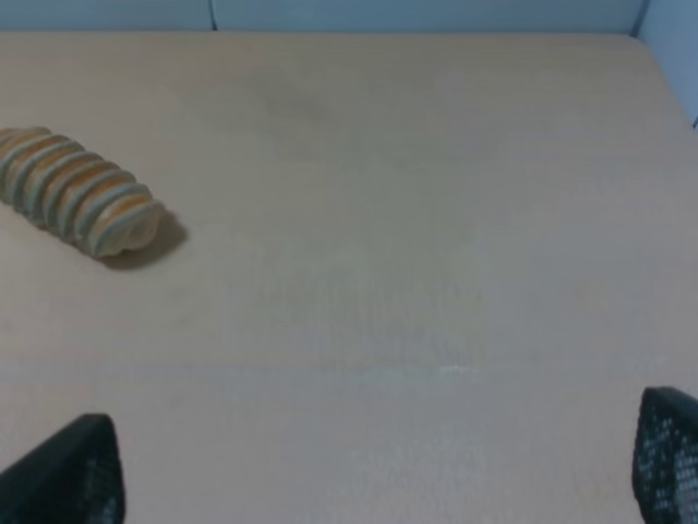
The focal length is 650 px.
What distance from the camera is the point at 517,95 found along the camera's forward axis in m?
0.576

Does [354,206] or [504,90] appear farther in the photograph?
[504,90]

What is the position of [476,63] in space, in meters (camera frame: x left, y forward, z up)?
(-0.120, 0.611, 0.187)

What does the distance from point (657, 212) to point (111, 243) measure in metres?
0.377

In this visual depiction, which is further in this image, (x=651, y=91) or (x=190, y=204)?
(x=651, y=91)

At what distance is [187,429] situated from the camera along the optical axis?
0.361 m

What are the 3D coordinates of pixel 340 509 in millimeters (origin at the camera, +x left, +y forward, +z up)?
(3, 331, -122)

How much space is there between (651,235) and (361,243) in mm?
202

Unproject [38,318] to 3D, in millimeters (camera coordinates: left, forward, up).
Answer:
(191, 413, -32)

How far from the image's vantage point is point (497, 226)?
1.531 feet

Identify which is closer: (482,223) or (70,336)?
(70,336)

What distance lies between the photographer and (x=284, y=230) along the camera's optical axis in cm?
46.4

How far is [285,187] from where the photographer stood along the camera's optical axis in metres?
0.496

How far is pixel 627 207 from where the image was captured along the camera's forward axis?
1.574 feet

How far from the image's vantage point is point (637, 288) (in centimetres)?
42.8

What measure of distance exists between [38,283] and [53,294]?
0.016 meters

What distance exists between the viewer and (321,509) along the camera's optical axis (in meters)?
0.331

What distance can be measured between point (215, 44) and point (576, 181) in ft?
1.185

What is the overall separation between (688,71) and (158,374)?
494 mm

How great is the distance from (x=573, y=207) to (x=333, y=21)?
1.028ft

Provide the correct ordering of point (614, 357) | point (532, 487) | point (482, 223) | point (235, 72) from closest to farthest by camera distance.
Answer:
point (532, 487) → point (614, 357) → point (482, 223) → point (235, 72)

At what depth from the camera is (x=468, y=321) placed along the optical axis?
1.345 feet

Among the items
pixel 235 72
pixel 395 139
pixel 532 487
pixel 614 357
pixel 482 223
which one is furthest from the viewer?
pixel 235 72
